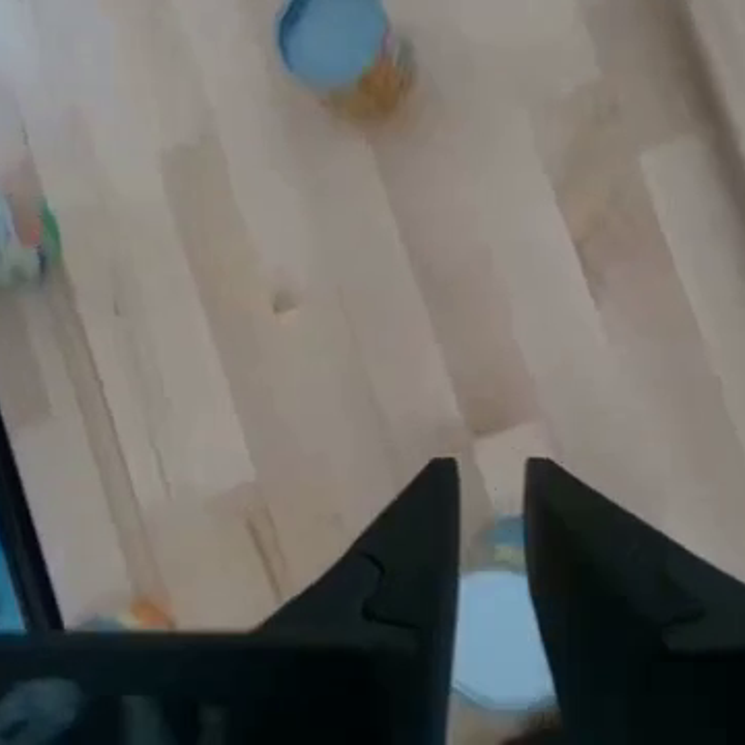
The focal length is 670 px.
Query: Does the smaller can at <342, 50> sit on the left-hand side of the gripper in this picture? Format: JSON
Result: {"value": true}
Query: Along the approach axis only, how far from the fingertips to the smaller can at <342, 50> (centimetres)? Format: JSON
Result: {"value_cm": 30.1}
